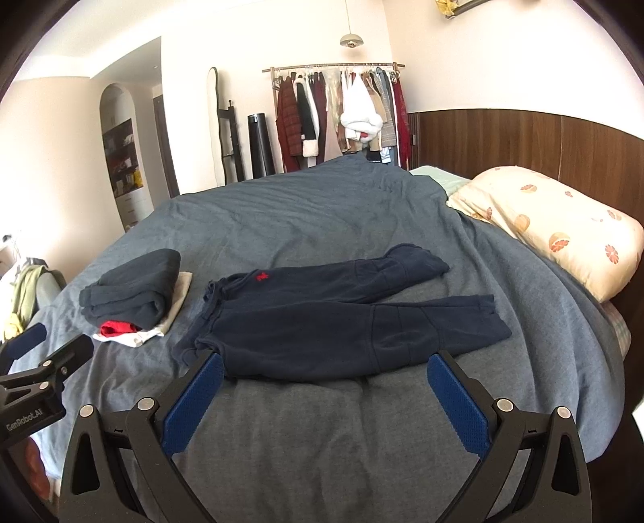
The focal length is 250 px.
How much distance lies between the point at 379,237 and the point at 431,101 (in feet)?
4.212

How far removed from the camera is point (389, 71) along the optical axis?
1.306 metres

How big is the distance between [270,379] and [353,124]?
5.282ft

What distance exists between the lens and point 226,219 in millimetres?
890

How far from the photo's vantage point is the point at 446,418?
205 mm

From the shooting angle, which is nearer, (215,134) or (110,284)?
(110,284)

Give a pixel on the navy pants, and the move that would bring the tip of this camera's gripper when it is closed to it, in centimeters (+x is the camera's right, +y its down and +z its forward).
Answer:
(322, 322), offset (-0.5, 2.8, 22.5)

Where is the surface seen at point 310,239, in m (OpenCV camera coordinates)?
(-0.041, -0.102, 0.659)

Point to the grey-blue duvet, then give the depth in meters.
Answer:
[305, 434], 0.226 meters

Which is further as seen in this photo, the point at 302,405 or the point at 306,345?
the point at 306,345

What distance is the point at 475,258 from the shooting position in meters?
0.436

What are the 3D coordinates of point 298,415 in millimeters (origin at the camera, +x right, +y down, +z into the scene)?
(-30, 152, 244)

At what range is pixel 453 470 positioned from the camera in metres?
0.157

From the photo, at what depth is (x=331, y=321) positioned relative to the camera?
352mm

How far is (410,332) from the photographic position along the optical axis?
32.1 cm

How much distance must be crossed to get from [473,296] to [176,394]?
402 mm

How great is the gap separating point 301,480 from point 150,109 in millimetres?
4365

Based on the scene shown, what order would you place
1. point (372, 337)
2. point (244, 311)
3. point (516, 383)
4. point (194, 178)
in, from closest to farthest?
1. point (516, 383)
2. point (372, 337)
3. point (244, 311)
4. point (194, 178)

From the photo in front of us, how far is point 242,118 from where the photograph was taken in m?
1.671
